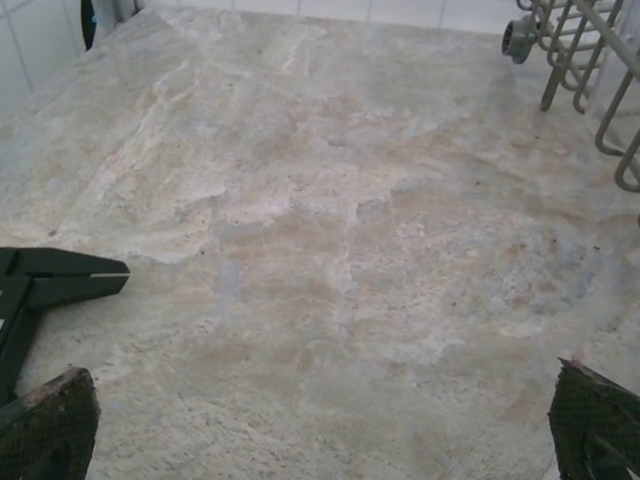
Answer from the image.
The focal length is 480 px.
**Distance of the spot at pixel (351, 105) from the lens? (in cm) Digits only.**
32.6

**Measure the spot at pixel (351, 105) to the spot at pixel (38, 431), straight line. (in cm) Digits only.**
28.7

**What's the straight distance from the spot at pixel (103, 259) over to the spot at pixel (13, 206)? (in cm) Digits only.**
8.4

**Depth of the spot at pixel (493, 380) from the viewer? (in cm) Digits only.**
17.4

**Please give distance of the spot at pixel (526, 77) from the spot at pixel (232, 408). (in cm) Digits only.**
34.2

**Let me know the depth of the spot at pixel (103, 259). (in cm) Digits only.**
18.8

